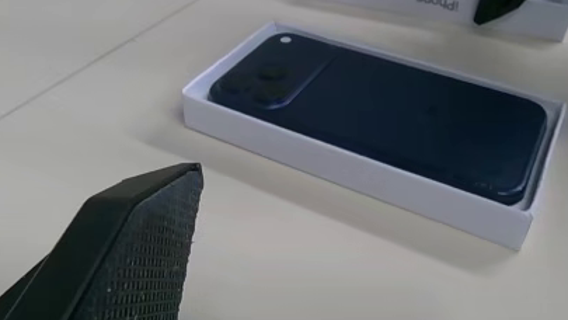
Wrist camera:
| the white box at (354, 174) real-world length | 17.4 centimetres |
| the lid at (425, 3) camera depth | 39.0 centimetres |
